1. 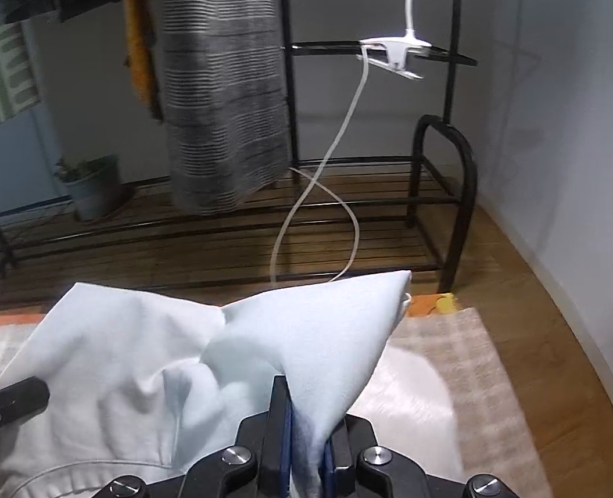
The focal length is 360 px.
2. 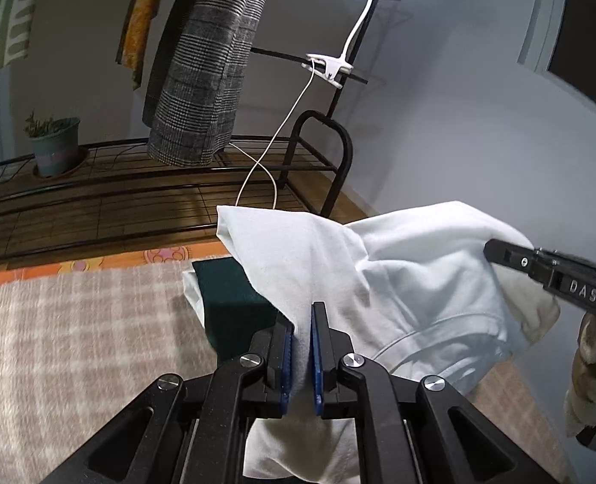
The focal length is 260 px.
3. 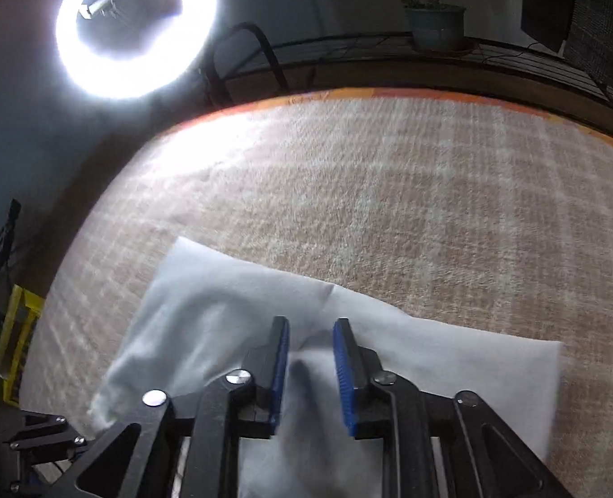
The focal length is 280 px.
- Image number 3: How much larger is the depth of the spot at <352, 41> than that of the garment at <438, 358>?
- 53.9 cm
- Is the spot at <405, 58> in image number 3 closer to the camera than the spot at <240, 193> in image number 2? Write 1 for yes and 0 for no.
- 1
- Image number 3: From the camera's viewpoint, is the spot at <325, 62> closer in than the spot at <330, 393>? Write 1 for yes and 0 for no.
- 0
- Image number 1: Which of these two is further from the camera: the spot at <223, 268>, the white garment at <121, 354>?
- the spot at <223, 268>
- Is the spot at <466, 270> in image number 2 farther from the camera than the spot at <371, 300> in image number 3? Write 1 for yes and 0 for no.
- 1
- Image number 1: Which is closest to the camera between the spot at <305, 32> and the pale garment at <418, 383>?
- the pale garment at <418, 383>
